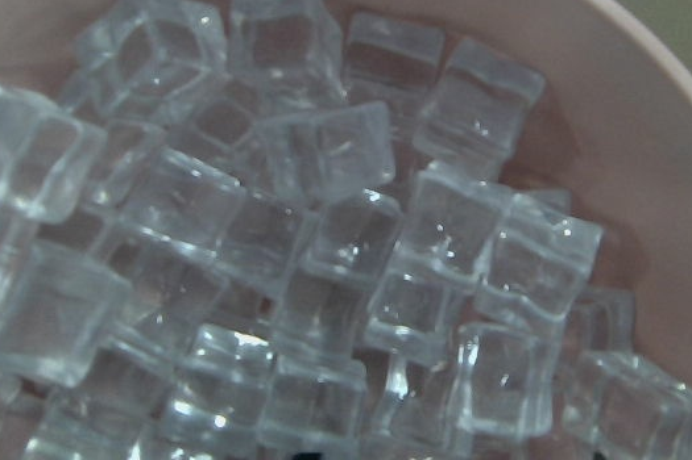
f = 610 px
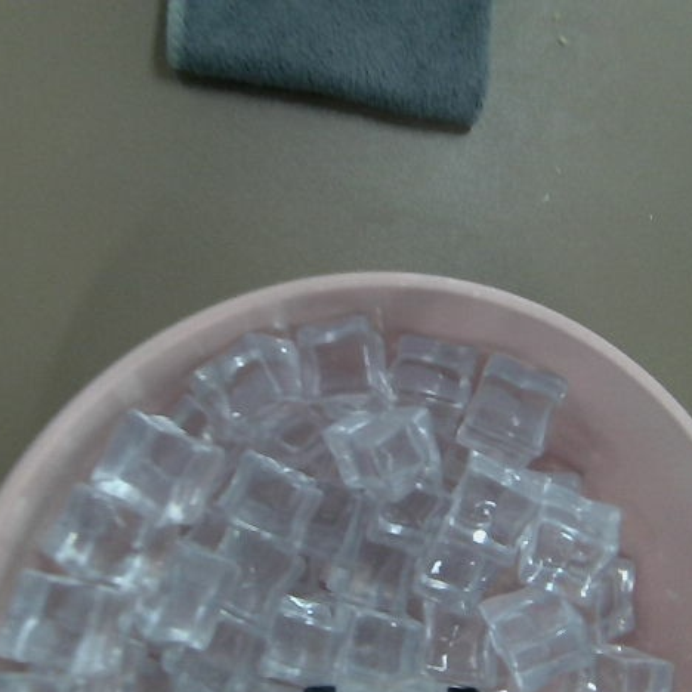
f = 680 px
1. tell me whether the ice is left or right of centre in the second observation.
right
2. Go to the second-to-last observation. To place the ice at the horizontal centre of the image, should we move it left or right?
left
